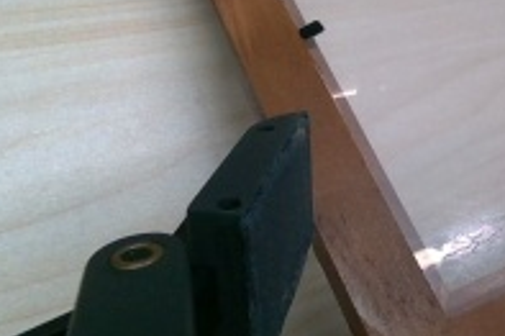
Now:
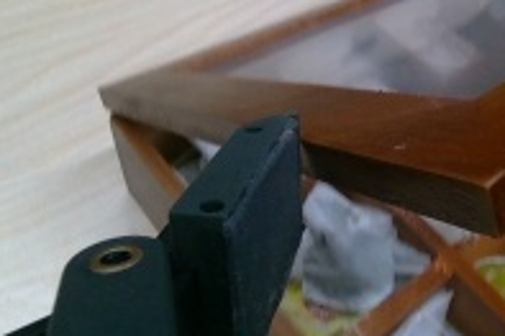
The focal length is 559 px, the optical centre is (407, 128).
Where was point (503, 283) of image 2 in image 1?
out of view
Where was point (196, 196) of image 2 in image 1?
on the gripper
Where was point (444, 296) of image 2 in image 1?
out of view
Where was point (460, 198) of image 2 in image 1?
on the gripper
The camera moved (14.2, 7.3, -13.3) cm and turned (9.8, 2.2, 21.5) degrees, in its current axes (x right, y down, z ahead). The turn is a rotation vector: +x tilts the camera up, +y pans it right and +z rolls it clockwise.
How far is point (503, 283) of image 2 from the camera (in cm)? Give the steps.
Match in image 1: out of view, so can't triangulate
Depth by eye ≈ 20.8 cm
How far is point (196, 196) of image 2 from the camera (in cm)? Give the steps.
Match in image 1: it moves with the camera, so can't triangulate
Depth by eye ≈ 7.5 cm
